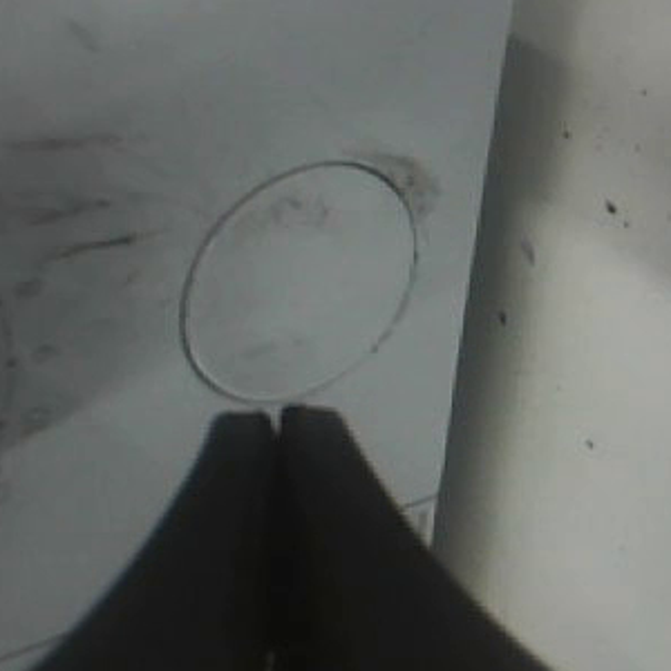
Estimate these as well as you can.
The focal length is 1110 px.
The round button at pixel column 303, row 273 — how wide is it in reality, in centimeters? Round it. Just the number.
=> 4
